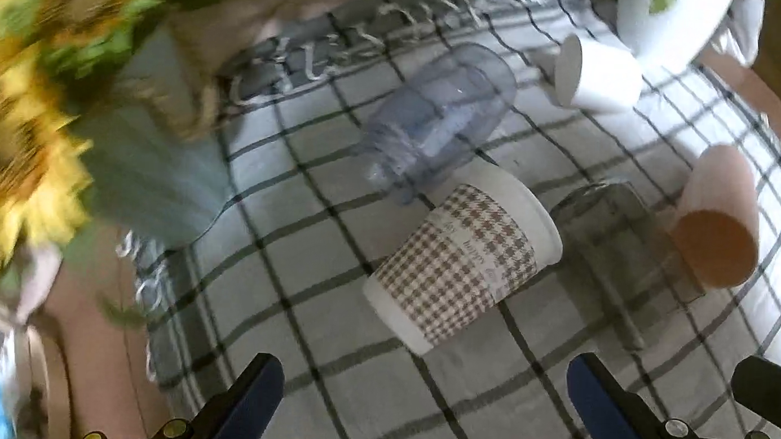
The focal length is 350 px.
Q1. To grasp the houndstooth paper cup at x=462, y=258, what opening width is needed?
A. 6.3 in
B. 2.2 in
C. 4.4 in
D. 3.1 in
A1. B

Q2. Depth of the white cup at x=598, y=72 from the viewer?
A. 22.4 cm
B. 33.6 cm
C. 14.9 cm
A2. A

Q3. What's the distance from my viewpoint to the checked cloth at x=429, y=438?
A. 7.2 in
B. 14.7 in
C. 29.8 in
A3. A

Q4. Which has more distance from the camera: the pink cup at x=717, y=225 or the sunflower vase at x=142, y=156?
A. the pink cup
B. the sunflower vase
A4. A

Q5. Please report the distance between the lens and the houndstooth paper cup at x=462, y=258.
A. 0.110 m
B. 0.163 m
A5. B

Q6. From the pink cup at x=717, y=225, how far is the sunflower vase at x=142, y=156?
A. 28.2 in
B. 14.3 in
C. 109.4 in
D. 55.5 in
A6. B

